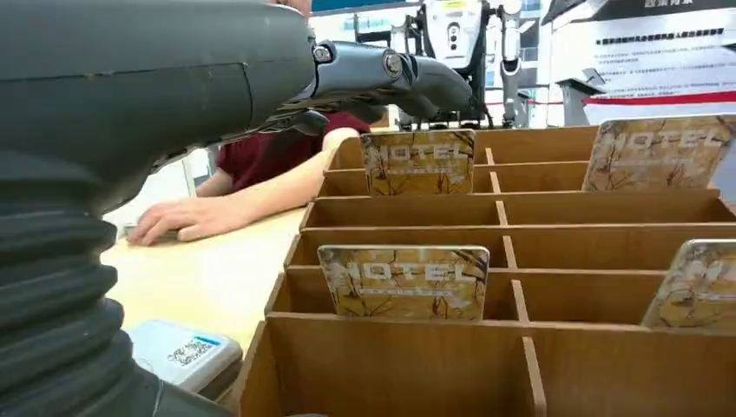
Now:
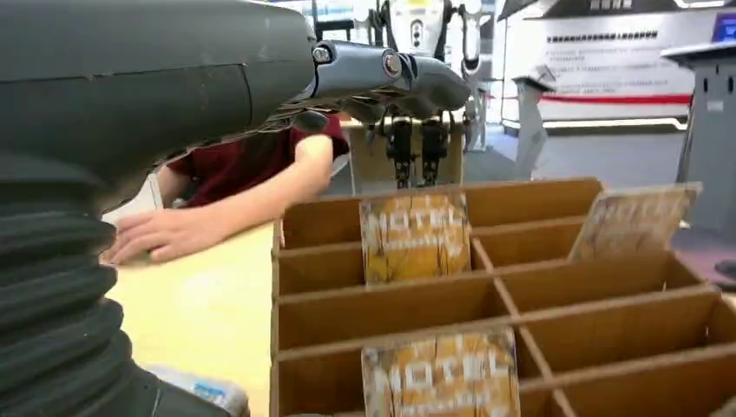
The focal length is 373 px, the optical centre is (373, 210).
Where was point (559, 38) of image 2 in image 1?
[610, 40]
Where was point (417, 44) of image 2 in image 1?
[453, 48]
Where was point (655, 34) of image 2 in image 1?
[721, 31]
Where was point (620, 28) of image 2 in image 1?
[679, 26]
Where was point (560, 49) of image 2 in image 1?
[611, 52]
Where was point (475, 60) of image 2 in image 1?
[514, 61]
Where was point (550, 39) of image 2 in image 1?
[600, 42]
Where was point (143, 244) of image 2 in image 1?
[172, 224]
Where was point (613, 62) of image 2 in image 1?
[671, 63]
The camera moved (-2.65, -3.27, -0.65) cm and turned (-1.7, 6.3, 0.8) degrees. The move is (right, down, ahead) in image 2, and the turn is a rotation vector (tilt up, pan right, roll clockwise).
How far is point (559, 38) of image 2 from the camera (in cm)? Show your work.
In image 1: (610, 40)
Lens distortion: small
Without the rotation = (610, 40) rotated by (1.7, -6.3, -0.8) degrees = (556, 34)
Parallax in y = 34 - 38 = -4 px, too small to triangulate
Depth: about 350.0 cm
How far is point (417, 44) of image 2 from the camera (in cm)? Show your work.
In image 1: (453, 48)
Lens distortion: small
Without the rotation = (453, 48) rotated by (1.7, -6.3, -0.8) degrees = (409, 37)
Parallax in x = 409 - 417 = -8 px, too small to triangulate
Depth: about 155.2 cm
